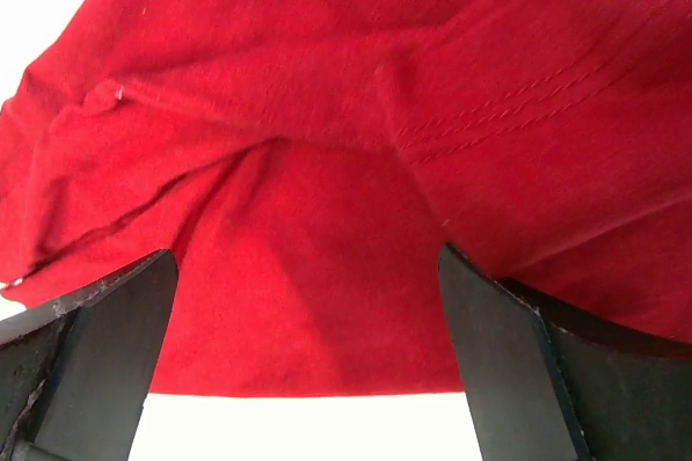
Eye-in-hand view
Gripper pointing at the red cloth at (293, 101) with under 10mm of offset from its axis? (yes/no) no
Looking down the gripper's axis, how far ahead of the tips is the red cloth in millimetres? about 34mm
